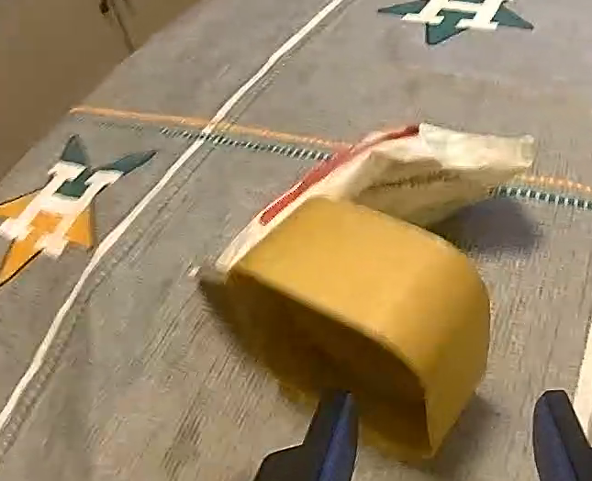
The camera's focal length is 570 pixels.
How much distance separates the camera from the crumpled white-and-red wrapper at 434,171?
17.9 centimetres
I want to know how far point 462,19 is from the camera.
32.3 centimetres
